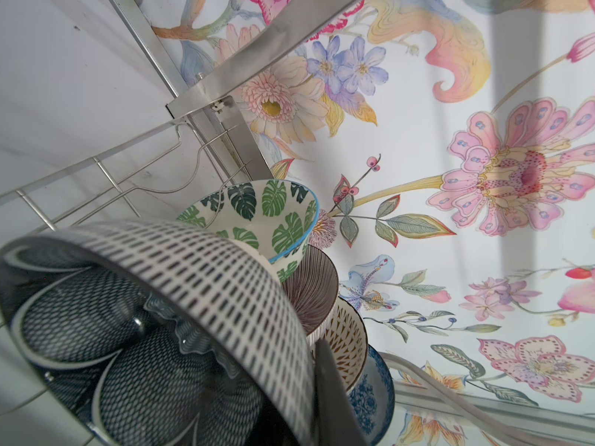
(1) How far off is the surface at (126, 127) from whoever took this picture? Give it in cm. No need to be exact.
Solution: About 22 cm.
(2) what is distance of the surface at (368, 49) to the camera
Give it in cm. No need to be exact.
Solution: It's roughly 23 cm from the lens.
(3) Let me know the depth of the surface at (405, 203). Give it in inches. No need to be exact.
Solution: I'd estimate 13 in.
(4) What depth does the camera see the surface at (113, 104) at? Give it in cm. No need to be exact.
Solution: 21 cm.
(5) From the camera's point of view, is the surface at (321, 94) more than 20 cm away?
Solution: Yes
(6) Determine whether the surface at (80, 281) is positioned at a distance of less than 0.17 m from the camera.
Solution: Yes
